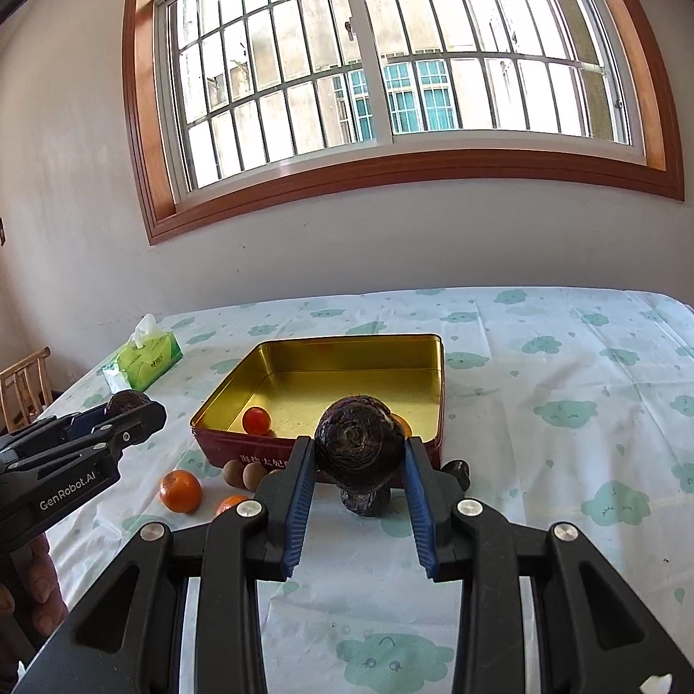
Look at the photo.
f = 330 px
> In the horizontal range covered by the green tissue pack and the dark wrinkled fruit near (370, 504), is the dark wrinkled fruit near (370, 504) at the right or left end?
right
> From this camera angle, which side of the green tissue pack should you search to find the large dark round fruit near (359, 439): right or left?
right
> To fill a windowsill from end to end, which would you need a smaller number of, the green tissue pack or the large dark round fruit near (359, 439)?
the green tissue pack
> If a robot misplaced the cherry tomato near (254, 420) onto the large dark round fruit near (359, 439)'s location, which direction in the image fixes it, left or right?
left
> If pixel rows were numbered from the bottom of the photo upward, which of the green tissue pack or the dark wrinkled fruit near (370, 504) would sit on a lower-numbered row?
the dark wrinkled fruit
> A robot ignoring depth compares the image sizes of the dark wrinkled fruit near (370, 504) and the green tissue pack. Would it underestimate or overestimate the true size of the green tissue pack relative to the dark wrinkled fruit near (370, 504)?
underestimate
